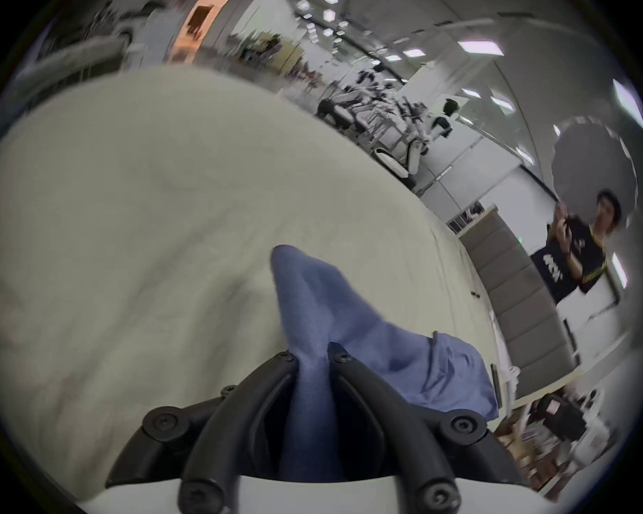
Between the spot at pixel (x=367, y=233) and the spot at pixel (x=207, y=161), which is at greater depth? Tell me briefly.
the spot at pixel (x=367, y=233)
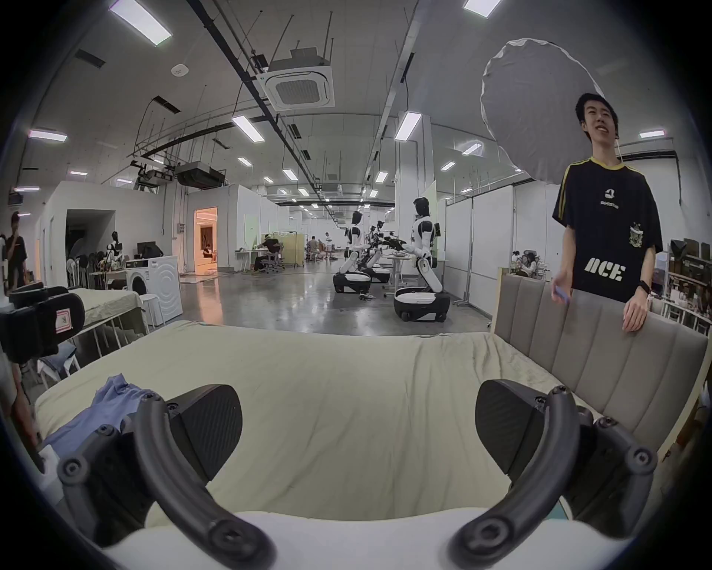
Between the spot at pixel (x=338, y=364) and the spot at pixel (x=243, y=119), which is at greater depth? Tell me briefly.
the spot at pixel (x=243, y=119)
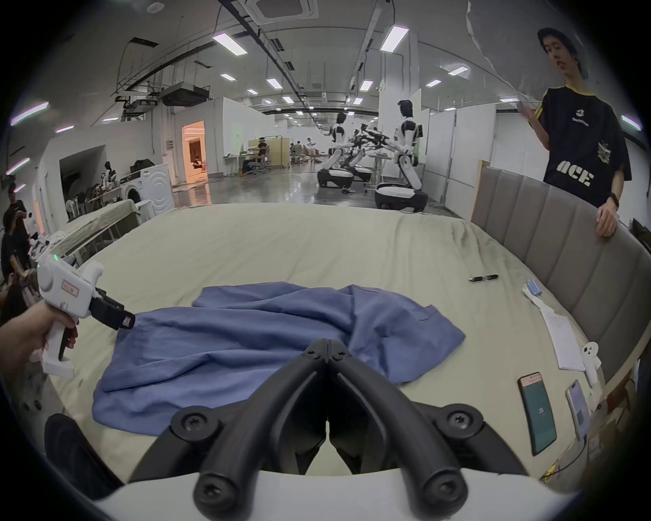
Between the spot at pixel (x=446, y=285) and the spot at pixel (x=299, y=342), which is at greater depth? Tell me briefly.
the spot at pixel (x=446, y=285)
